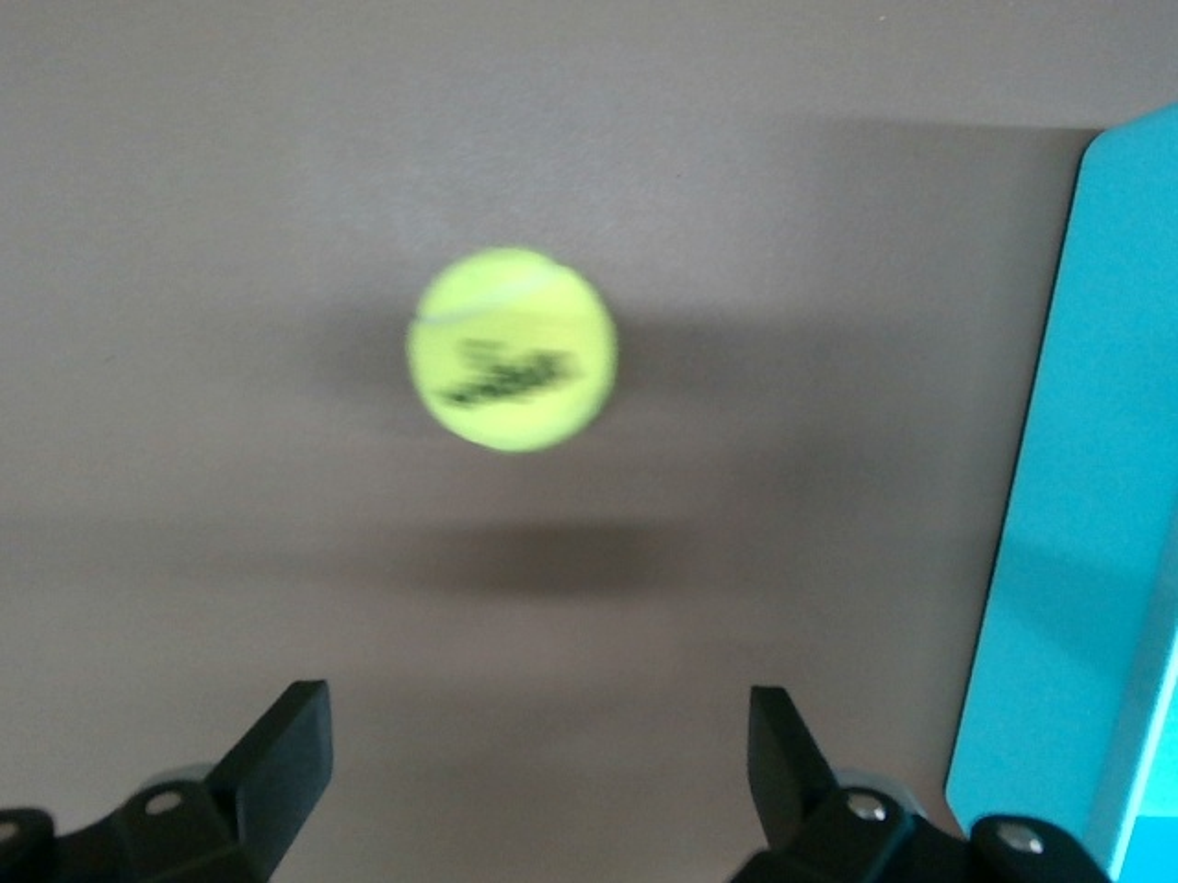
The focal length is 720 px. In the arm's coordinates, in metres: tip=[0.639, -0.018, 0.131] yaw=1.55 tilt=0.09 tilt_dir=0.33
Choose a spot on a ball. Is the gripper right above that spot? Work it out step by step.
Ball: at (512, 350)
Where the gripper would land: (553, 524)
Offset right in the picture: about -0.010 m
Offset up in the picture: about 0.077 m
Picture right, in the arm's axes = (cos(yaw), sin(yaw)) = (cos(1.55), sin(1.55)) = (0.021, 1.000)
Picture up, in the arm's axes = (-sin(yaw), cos(yaw)) = (-1.000, 0.021)
Move = offset right * picture right + offset up * picture up = -0.010 * (0.021, 1.000) + 0.077 * (-1.000, 0.021) = (-0.077, -0.008) m
Target = tip + move = (0.639, -0.018) + (-0.077, -0.008) = (0.562, -0.026) m
Distance to move = sqrt((-0.077)^2 + (-0.008)^2) = 0.077 m
Lined up (within 0.02 m)? 0.077 >= 0.02, so no
